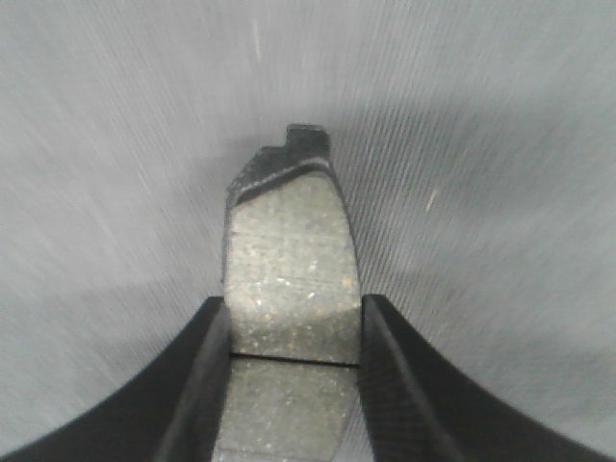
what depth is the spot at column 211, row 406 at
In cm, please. 9.6 centimeters
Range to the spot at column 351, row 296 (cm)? 11.3 centimeters
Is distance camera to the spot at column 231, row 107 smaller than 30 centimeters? yep
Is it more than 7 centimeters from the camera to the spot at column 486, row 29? yep
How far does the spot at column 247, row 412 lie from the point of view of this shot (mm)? 118 millimeters
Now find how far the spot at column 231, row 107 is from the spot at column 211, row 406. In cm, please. 8.7 centimeters
